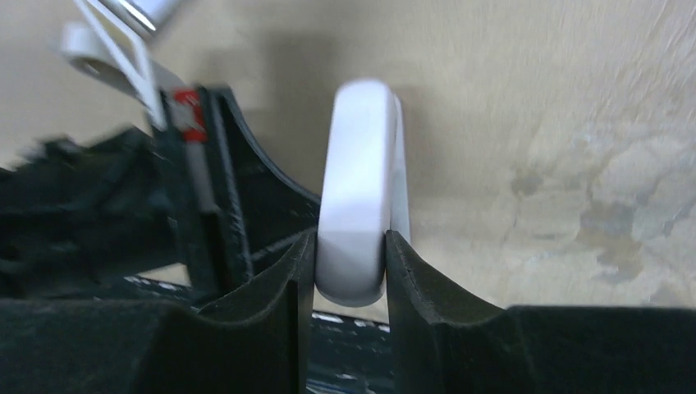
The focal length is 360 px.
(1) what depth is the spot at pixel (171, 213) at
Solution: 13.3 centimetres
(2) what depth is the spot at pixel (340, 233) at
Solution: 14.6 centimetres
(3) what depth is the spot at pixel (670, 43) at
Solution: 15.8 centimetres
